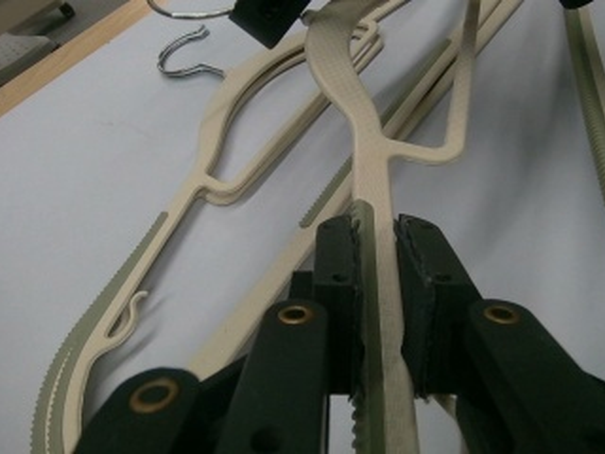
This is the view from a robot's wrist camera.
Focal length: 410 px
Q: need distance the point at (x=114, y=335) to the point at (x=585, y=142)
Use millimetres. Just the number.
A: 239
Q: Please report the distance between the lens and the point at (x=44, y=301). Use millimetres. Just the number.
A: 225
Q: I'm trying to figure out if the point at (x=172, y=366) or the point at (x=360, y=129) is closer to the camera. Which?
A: point at (x=360, y=129)
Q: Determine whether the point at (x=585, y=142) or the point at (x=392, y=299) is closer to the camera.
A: point at (x=392, y=299)
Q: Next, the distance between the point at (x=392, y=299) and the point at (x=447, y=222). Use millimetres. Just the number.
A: 103
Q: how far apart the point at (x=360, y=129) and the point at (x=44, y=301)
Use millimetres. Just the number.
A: 196
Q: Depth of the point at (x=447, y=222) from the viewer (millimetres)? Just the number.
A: 183
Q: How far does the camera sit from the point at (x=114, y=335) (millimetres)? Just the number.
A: 197
